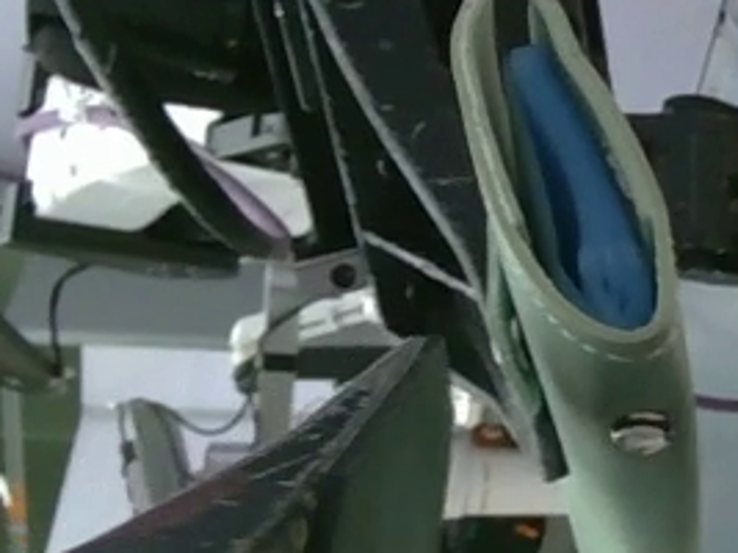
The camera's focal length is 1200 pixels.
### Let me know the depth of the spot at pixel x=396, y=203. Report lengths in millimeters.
Around 224 millimeters.

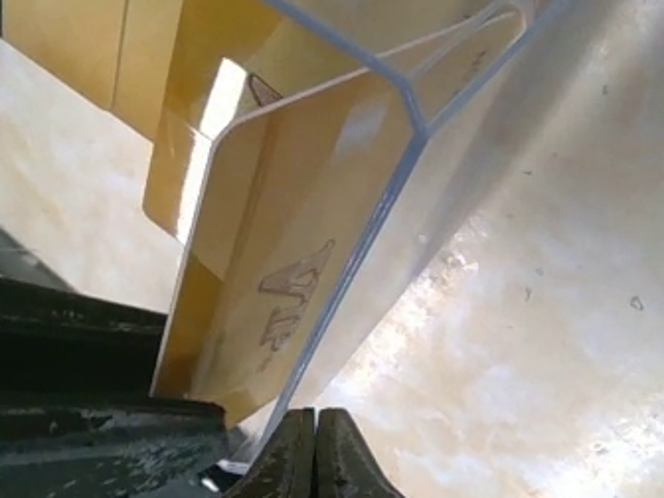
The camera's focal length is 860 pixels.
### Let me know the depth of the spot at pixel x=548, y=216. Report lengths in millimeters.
Around 168 millimeters.

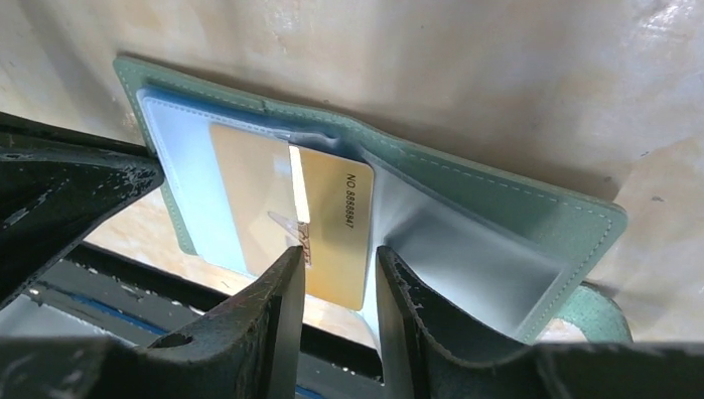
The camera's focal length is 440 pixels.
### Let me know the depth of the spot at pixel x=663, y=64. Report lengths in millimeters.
Around 86 millimeters.

